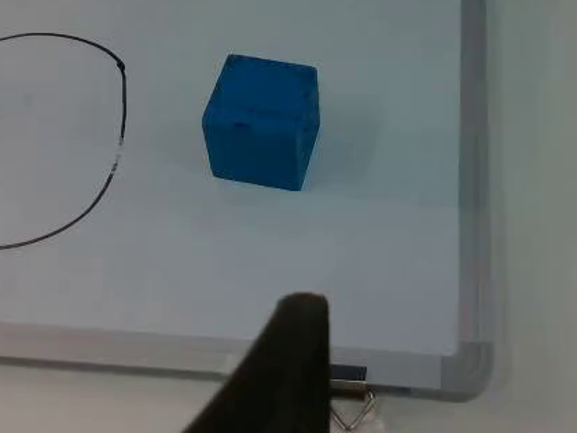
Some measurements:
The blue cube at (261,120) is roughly 6 centimetres across.
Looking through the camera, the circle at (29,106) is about 50 centimetres away.
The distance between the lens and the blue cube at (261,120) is 43 centimetres.
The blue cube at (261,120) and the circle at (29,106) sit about 17 centimetres from each other.
